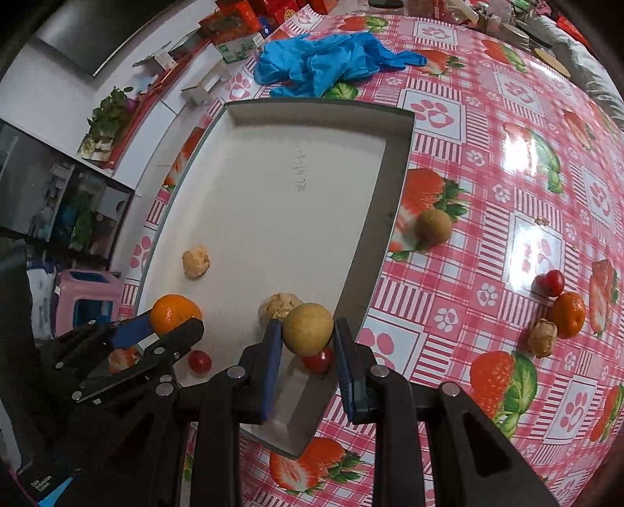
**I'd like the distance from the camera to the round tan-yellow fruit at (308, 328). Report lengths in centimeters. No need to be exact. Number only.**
11

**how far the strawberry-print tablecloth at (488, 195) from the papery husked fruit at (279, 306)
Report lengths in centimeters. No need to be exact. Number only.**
20

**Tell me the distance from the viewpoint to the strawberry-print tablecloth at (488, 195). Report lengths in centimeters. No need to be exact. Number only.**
16

